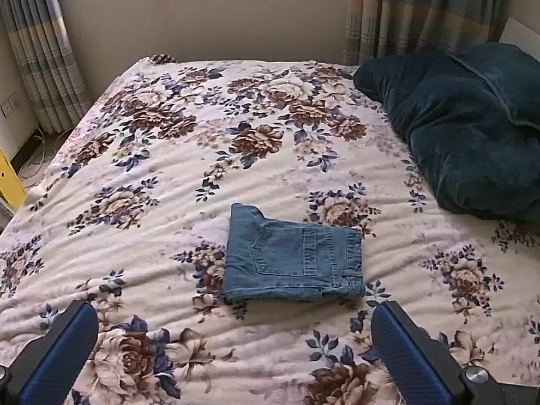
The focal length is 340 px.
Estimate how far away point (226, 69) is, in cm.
144.2
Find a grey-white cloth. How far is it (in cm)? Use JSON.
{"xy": [425, 3], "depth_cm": 123.5}
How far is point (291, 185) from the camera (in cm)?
91.6
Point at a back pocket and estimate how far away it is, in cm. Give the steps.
Position in the image: (282, 252)
Opposite edges: (252, 251), (315, 251)
Span in the image = 315 - 252 = 63 px
Real span ≈ 14.0 cm
Depth = focal length * real span / span in the image = 340 * 14.0 / 63 = 75.6 cm
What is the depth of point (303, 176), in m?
0.936
